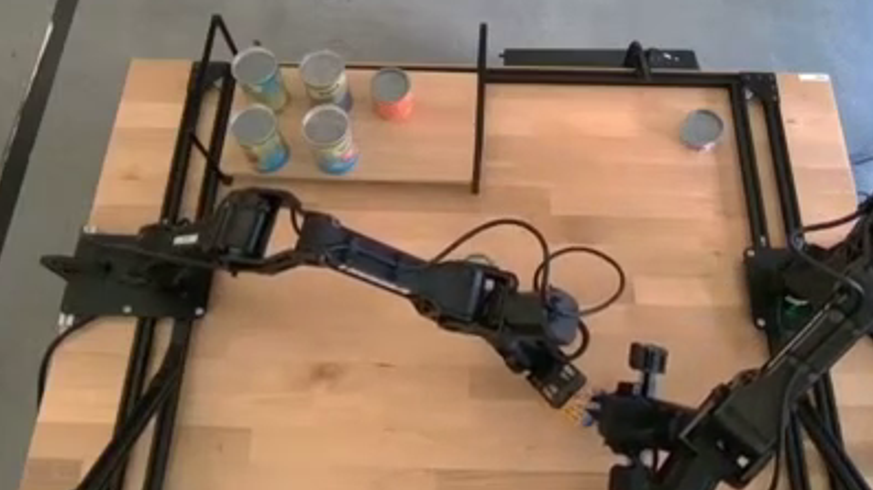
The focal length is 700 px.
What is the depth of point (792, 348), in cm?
67.7
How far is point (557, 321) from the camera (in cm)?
79.8
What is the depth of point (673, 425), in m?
0.794
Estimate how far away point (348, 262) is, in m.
0.729
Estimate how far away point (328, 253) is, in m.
0.718
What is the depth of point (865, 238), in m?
0.661
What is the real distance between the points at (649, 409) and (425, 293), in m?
0.293
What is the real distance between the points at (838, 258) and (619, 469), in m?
0.354
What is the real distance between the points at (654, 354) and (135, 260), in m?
0.675
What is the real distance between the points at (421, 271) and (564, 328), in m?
0.178
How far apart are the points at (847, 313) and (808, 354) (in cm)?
5.6
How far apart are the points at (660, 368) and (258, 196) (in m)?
0.521
